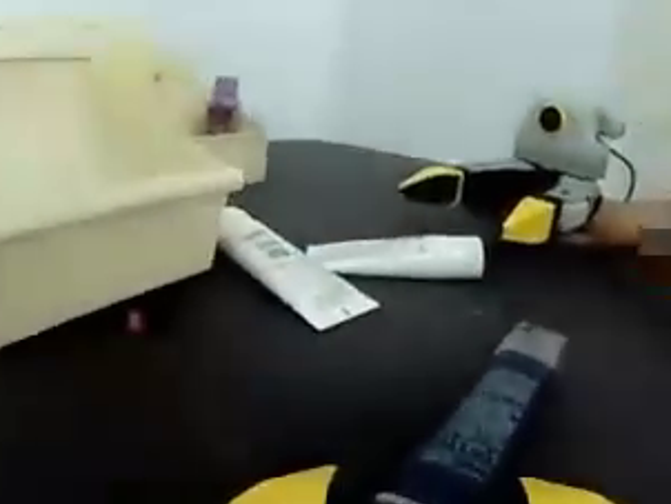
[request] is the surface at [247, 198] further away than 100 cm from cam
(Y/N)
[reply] N
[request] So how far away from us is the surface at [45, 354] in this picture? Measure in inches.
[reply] roughly 6.6 in
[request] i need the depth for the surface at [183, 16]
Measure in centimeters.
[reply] roughly 57.3 cm
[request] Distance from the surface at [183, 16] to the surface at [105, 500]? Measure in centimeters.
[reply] roughly 62.4 cm
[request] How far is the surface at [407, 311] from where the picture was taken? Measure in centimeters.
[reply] roughly 24.6 cm
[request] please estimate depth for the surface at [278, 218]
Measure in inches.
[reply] roughly 14.9 in
